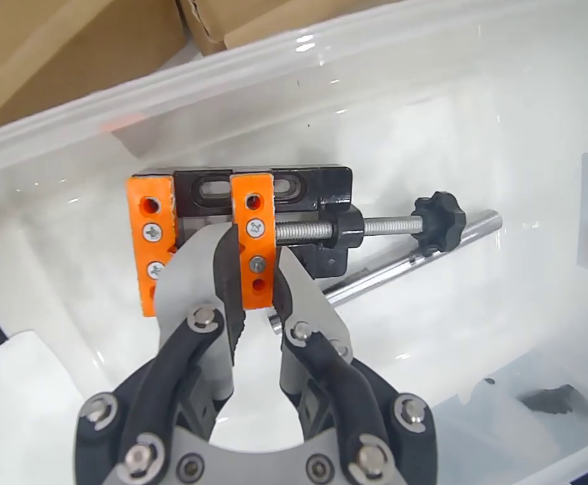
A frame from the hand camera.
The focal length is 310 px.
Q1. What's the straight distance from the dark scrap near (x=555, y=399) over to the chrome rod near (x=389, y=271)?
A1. About 4.5 inches, straight-line.

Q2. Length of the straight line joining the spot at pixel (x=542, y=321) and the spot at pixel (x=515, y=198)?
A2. Somewhere around 3.6 inches.

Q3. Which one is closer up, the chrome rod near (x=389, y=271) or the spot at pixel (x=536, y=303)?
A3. That's the chrome rod near (x=389, y=271).

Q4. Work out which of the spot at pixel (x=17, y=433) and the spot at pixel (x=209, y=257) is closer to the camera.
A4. The spot at pixel (x=209, y=257).

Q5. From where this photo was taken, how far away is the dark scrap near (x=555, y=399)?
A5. Its depth is about 6.8 inches.

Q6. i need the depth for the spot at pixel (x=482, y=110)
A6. Approximately 7.4 inches.

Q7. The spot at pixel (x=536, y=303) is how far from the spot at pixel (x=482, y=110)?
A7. approx 5.4 inches

